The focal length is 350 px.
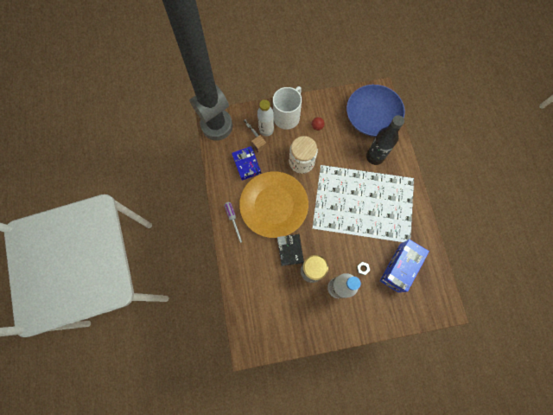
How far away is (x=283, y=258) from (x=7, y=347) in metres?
1.517

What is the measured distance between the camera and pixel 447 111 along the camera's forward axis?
1971mm

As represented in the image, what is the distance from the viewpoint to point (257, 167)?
110.8cm

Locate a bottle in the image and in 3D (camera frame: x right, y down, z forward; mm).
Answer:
(384,141), at (304, -185, 994)

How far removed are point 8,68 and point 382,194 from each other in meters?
2.258

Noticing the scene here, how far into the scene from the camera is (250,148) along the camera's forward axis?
112.5cm

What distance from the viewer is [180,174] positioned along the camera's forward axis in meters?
1.885

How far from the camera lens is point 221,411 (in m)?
1.584

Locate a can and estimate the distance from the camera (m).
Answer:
(314, 268), 0.931 m

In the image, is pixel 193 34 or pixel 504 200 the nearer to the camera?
pixel 193 34

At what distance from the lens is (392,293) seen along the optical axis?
1.031 m

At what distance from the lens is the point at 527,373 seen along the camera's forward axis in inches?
63.58

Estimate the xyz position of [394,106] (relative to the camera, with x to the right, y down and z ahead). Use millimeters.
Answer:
(388, -331, 1166)

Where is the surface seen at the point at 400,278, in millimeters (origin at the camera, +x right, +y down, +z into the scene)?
(337, 194, 964)

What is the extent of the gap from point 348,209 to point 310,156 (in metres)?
0.210

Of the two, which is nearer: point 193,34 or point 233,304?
point 193,34

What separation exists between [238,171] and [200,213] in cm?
78.5

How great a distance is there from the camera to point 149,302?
1711mm

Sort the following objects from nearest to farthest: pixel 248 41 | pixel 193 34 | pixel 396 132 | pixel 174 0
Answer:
pixel 174 0, pixel 193 34, pixel 396 132, pixel 248 41

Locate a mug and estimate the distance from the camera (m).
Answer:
(287,104), 1.181 m
